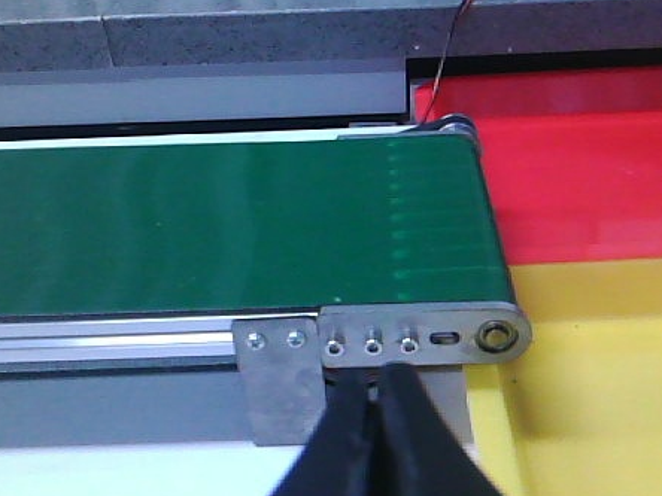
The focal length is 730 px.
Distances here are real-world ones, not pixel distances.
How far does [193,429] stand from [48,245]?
0.108 metres

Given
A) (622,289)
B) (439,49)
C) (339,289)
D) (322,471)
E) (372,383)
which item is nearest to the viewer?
(322,471)

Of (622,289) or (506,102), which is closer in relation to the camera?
(622,289)

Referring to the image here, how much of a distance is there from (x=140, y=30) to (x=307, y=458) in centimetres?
52.7

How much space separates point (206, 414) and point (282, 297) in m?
0.088

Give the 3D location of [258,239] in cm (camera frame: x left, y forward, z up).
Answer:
(3.3, 33.6, 0.4)

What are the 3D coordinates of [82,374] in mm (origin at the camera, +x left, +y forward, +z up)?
(110, 338, -56)

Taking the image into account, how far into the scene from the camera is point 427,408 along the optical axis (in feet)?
0.319

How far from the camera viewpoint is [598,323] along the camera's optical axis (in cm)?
36.4

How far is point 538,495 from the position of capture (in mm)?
286

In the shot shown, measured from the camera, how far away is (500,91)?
0.568m

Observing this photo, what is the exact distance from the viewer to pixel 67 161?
0.416 m

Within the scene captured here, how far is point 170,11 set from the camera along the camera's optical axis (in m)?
0.559

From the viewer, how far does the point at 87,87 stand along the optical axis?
0.608 m

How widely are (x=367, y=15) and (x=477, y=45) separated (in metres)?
0.086

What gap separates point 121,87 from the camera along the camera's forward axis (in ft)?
1.987

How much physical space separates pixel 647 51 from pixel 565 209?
18.1cm

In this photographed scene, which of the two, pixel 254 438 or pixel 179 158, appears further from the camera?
pixel 179 158

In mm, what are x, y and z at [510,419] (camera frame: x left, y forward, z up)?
(-78, 316, -75)

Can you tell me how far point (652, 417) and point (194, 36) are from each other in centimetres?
41.6

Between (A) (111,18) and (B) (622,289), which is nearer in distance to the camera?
(B) (622,289)

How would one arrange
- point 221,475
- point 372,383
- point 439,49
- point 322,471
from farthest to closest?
point 439,49 → point 221,475 → point 372,383 → point 322,471

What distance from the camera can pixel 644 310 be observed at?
36.3 centimetres
